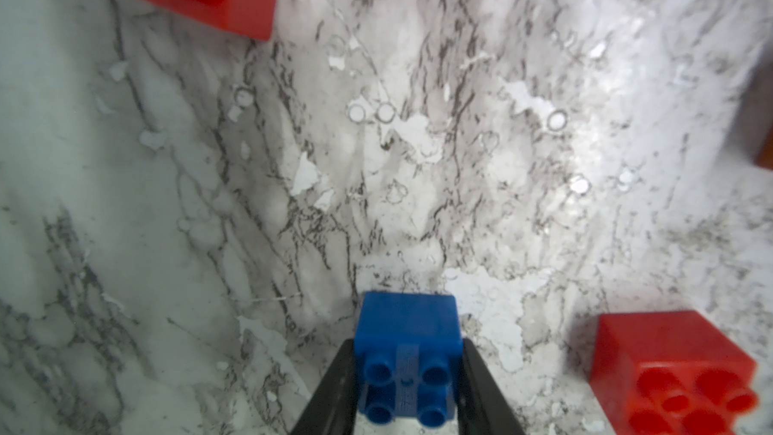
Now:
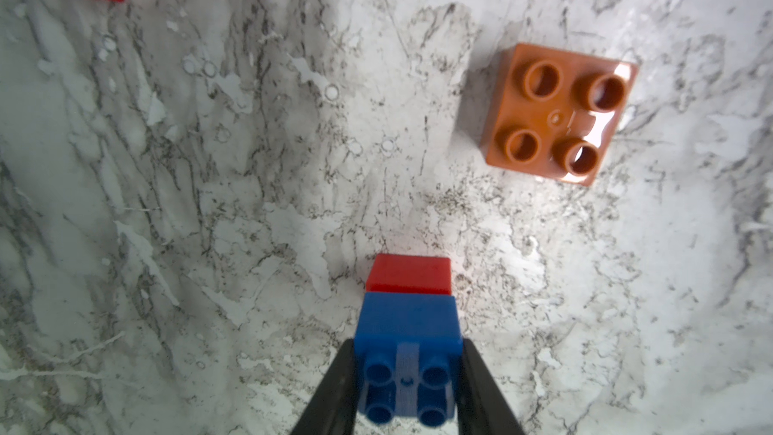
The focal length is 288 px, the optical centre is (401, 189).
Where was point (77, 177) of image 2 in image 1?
[191, 271]
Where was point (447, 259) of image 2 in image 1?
[690, 310]
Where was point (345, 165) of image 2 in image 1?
[563, 210]
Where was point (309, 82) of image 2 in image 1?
[527, 111]
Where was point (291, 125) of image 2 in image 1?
[493, 169]
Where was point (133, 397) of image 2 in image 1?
out of view
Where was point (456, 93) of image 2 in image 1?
[734, 99]
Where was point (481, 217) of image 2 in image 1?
[741, 248]
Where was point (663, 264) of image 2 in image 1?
out of view
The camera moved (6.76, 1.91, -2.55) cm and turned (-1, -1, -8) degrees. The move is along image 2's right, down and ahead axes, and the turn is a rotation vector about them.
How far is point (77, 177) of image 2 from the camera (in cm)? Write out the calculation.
Match in image 1: (191, 271)
Lens distortion: small
With the camera's turn undone = (191, 271) rotated by (1, 1, 8) degrees = (191, 235)
Shift in x = 191 - 77 = 114 px
Pixels from centre = 191 - 401 = -210 px
Depth = (focal length * move right - pixels from centre * move ahead) / shift = (288 * 6.76 - (-210) * (-2.55)) / 114 = (1946.88 - 535.5) / 114 = 1411.38 / 114 = 12.4 cm
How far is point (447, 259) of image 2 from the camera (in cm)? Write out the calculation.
Match in image 1: (690, 310)
Lens distortion: small
With the camera's turn undone = (690, 310) rotated by (1, 1, 8) degrees = (678, 346)
Shift in x = 678 - 447 = 231 px
Pixels from centre = 678 - 401 = 277 px
Depth = (focal length * move right - pixels from centre * move ahead) / shift = (288 * 6.76 - 277 * (-2.55)) / 231 = (1946.88 - (-706.35)) / 231 = 2653.23 / 231 = 11.5 cm
